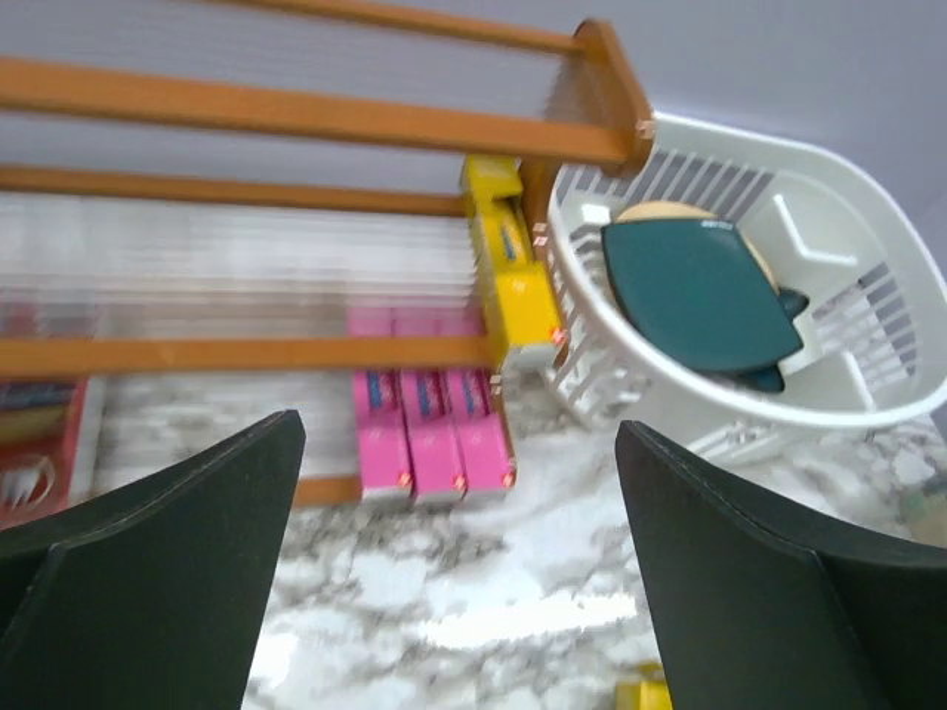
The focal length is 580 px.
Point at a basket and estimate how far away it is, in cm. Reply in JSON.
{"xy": [833, 235], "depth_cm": 63.4}
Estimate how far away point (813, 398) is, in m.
0.571
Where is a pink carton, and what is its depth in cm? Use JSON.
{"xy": [386, 481], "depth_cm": 41.5}
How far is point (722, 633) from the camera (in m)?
0.086
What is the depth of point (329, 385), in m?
0.502
